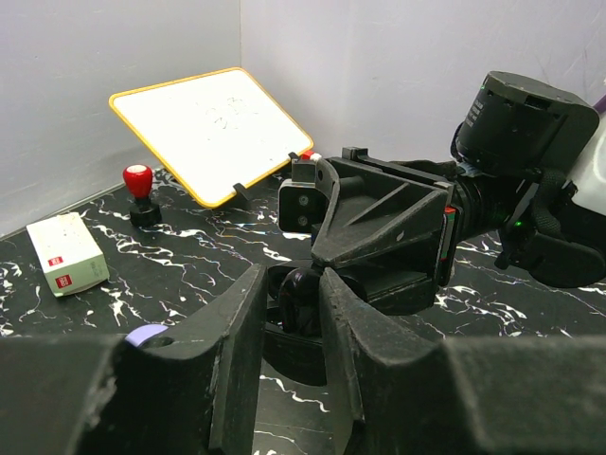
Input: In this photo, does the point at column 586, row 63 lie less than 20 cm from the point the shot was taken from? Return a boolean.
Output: False
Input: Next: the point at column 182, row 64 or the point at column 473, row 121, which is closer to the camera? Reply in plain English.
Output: The point at column 473, row 121 is closest.
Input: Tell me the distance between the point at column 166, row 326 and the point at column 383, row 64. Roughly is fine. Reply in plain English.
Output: Close to 53 cm.
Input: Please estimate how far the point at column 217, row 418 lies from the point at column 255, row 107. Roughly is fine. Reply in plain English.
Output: They're about 65 cm apart.
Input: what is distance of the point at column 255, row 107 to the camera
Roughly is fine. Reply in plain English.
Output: It's 66 cm away.
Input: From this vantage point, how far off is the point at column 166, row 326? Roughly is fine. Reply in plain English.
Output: Maybe 33 cm.
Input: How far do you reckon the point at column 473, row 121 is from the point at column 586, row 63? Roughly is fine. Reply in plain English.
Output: 38 cm or so.
